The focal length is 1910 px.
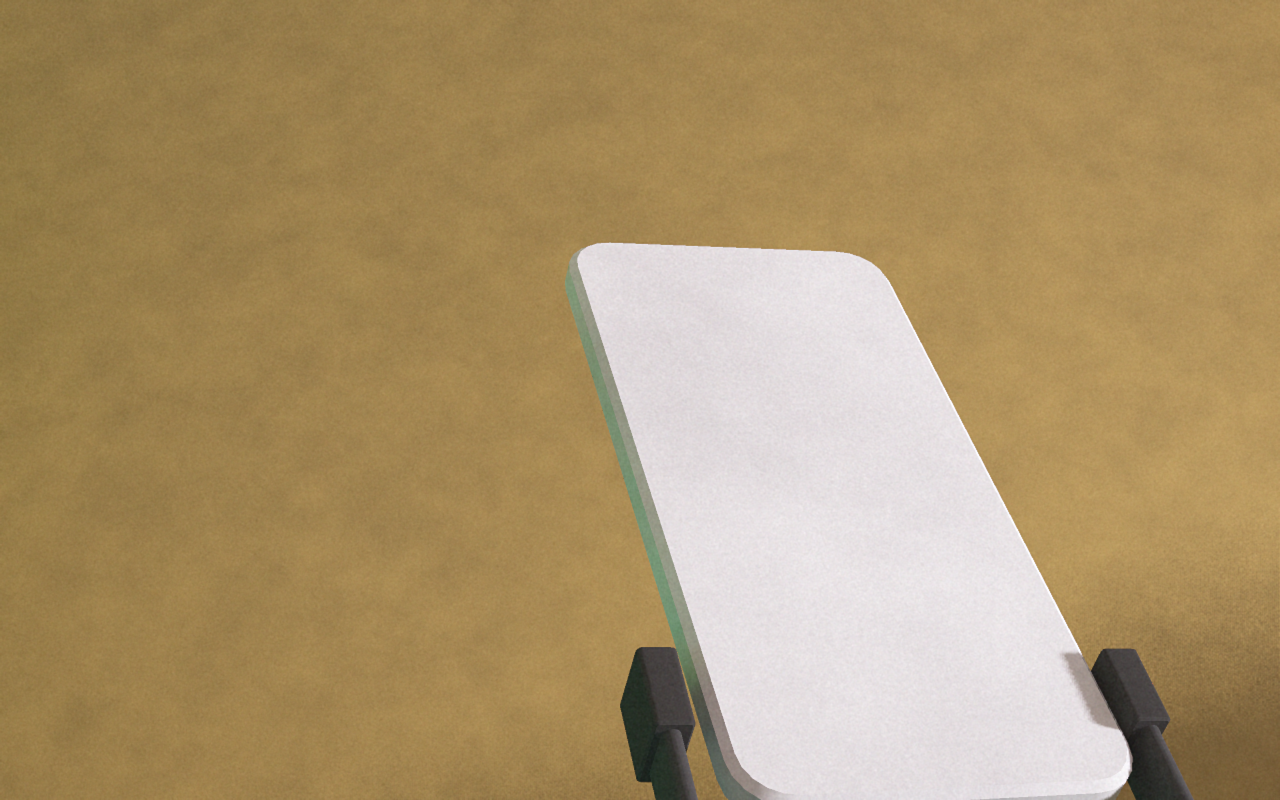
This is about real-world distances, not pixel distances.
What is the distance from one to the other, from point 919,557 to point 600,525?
1292 millimetres

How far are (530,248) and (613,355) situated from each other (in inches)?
57.78

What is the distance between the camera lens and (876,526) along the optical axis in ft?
1.163

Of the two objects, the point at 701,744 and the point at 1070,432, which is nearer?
the point at 701,744

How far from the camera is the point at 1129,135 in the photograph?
1.917 metres

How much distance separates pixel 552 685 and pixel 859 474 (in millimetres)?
1201

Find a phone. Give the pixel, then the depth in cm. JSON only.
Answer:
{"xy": [830, 537], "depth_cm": 34.9}

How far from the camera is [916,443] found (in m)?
0.376

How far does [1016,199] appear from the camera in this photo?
186.5cm

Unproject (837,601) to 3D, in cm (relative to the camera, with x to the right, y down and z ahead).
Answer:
(3.5, 3.6, 33.6)

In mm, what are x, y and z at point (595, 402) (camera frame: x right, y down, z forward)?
(-40, 2, 1719)

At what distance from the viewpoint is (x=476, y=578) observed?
1606mm

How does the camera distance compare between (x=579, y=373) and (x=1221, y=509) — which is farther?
(x=579, y=373)

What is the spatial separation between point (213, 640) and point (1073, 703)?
1324 mm

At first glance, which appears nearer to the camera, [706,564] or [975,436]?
[706,564]

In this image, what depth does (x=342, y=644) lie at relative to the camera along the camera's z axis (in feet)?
5.147

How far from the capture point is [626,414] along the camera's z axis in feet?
1.198

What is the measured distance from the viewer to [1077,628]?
1.566 m
